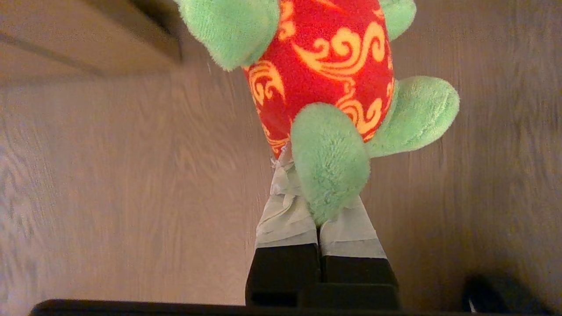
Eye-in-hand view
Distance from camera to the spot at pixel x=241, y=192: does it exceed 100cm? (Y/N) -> N
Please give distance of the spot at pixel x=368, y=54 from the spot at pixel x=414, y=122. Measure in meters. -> ~0.044m
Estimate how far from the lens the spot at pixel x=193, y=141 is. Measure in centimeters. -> ~58.0cm
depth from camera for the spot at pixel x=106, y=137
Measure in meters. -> ~0.589m
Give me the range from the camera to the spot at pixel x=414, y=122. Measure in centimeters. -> ~14.2cm
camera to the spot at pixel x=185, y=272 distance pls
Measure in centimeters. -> ~59.9cm
